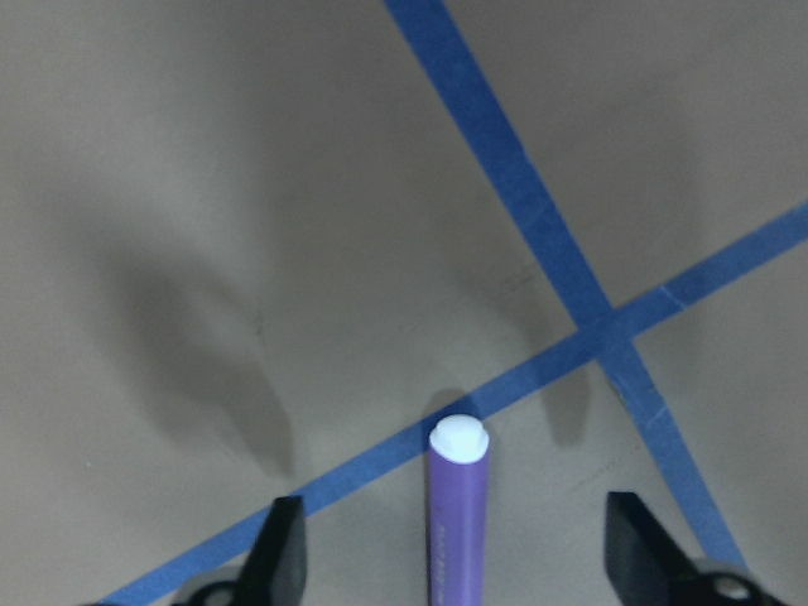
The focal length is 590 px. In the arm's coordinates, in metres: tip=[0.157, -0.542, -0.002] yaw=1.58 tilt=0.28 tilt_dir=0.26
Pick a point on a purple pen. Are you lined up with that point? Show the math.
Purple pen: at (458, 438)
Where the gripper would land: (452, 515)
Gap right in the picture ~ 0.001 m
Gap up in the picture ~ 0.026 m
Picture right, in the arm's axes = (cos(yaw), sin(yaw)) = (cos(1.58), sin(1.58)) = (-0.009, 1.000)
Picture up, in the arm's axes = (-sin(yaw), cos(yaw)) = (-1.000, -0.009)
Move = gap right * picture right + gap up * picture up = 0.001 * (-0.009, 1.000) + 0.026 * (-1.000, -0.009) = (-0.026, 0.001) m
Target = tip + move = (0.157, -0.542) + (-0.026, 0.001) = (0.131, -0.541) m
Distance to move = sqrt((-0.026)**2 + 0.001**2) = 0.026 m
Lined up (within 0.02 m)? 0.026 >= 0.02, so no
